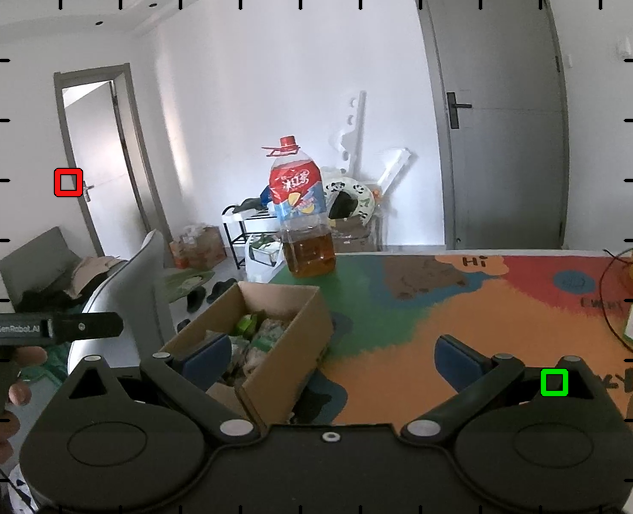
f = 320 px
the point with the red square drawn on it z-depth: 1.78 m
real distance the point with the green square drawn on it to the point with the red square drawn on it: 2.63 m
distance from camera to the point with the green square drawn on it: 0.06 m
